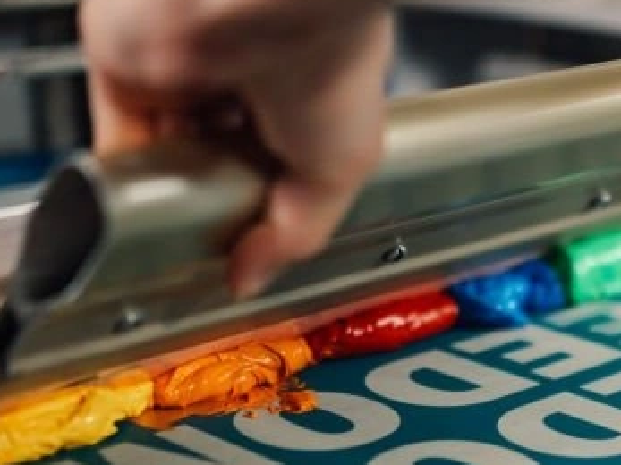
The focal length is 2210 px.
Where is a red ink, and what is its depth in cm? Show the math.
Pixel: (385, 326)
Edge pixels: (312, 347), (455, 306)
Size in the image = √((455 − 312)² + (347 − 306)²) = 149 px
Physical size ≈ 4.9 cm
Distance from the camera = focal length × physical size ÷ size in the image = 2210 × 4.9 ÷ 149 = 72.7 cm
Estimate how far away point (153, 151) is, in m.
0.572
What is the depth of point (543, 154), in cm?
67.7
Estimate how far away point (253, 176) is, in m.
0.573
